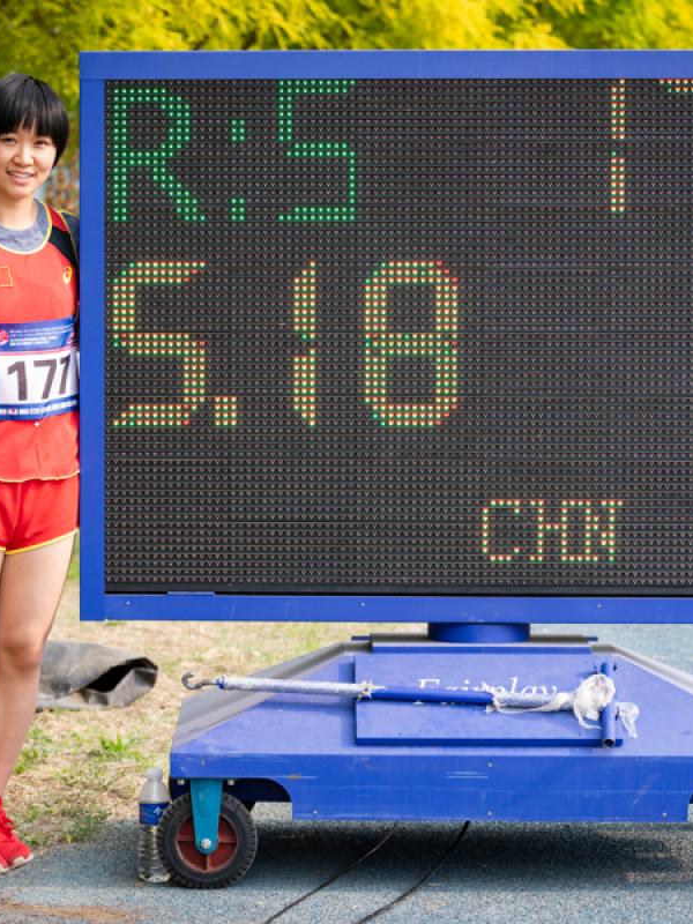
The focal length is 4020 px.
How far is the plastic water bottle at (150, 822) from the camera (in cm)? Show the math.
Opposite edges: (153, 767), (153, 883)
Actual span ≈ 29.5 cm
Span in pixels = 883 − 767 = 116 px
Depth = focal length × actual span / span in pixels = 4020 × 29.5 / 116 = 1022.3 cm
